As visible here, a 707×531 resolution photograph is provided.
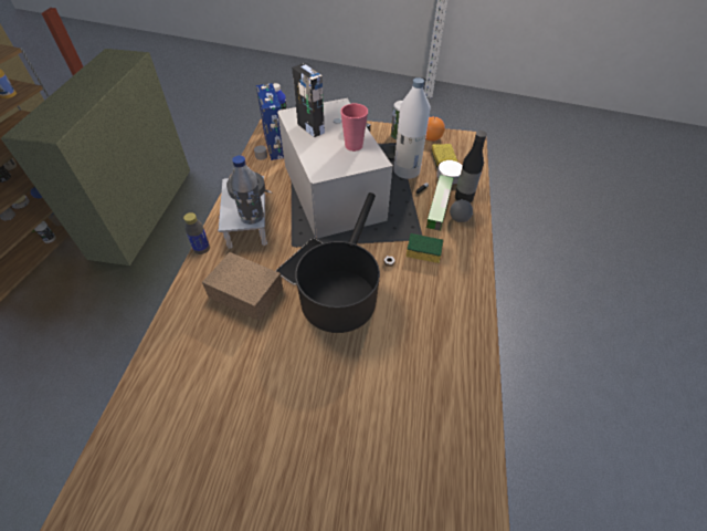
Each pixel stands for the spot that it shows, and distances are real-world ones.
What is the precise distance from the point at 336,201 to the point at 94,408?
1487 millimetres

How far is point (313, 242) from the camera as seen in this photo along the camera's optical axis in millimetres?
1231

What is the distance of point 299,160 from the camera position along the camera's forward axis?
45.94 inches

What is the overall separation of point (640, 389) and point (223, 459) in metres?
1.88

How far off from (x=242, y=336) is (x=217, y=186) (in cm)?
196.6

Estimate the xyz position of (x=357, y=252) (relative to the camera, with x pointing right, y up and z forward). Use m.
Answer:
(0.010, 0.032, 1.101)

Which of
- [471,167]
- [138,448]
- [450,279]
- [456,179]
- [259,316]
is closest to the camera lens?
[138,448]

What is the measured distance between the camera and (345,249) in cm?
110.8

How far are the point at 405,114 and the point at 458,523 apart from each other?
3.358 feet

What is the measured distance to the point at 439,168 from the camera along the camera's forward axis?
1.41 m

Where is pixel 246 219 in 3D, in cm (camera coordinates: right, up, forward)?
(-28.2, 12.1, 115.1)

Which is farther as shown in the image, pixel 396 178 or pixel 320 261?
pixel 396 178

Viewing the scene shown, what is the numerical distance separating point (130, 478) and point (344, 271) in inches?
25.82

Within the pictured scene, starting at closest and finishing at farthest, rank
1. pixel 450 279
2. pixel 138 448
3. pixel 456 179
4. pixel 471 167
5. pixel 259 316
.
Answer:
pixel 138 448, pixel 259 316, pixel 450 279, pixel 471 167, pixel 456 179

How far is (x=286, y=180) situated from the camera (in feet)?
4.64

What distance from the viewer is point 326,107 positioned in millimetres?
1325

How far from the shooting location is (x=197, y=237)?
3.806 feet

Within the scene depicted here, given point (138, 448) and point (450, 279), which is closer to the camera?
point (138, 448)

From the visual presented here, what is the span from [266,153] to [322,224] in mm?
433

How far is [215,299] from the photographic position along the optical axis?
1.10m

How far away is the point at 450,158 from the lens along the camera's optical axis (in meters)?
1.46

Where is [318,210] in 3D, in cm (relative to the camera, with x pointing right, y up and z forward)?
(-9.4, 14.8, 117.4)
